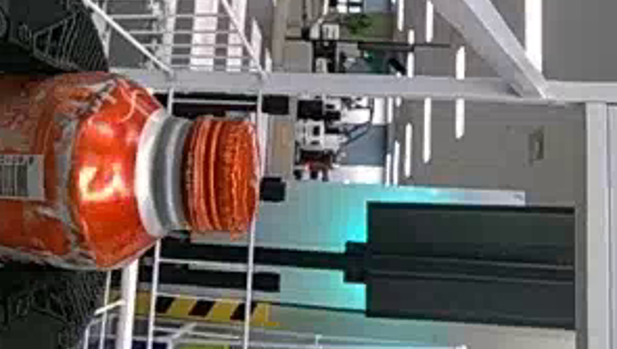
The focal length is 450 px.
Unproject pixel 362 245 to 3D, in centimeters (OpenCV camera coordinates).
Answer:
(14.6, 19.5, 126.7)

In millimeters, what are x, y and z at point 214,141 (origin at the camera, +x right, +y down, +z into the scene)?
(-30, -10, 140)

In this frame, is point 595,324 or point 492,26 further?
point 595,324

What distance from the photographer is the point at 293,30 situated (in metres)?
7.099

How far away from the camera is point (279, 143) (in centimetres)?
689.8

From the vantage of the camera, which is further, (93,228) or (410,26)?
(410,26)

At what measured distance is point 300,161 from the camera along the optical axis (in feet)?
24.743

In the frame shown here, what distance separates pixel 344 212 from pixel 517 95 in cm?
157.3

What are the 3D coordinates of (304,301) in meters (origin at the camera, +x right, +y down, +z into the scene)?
(-0.021, 0.524, 1.872)

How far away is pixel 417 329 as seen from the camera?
1917mm

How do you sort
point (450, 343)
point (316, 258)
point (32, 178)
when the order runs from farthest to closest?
point (450, 343), point (316, 258), point (32, 178)

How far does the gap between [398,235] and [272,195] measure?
0.448 meters

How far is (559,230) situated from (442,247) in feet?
1.022

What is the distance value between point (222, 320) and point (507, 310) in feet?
3.717

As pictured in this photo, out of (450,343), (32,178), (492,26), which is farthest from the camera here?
(450,343)

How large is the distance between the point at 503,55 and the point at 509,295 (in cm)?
114.3

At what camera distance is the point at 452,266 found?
1.244 meters

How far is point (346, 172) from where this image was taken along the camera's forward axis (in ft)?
27.232

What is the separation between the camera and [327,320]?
194.5 centimetres

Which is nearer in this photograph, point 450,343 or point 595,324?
point 595,324

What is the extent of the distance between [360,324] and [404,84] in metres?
1.734

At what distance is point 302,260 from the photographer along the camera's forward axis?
1.241 m

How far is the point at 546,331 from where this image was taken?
1.912 meters
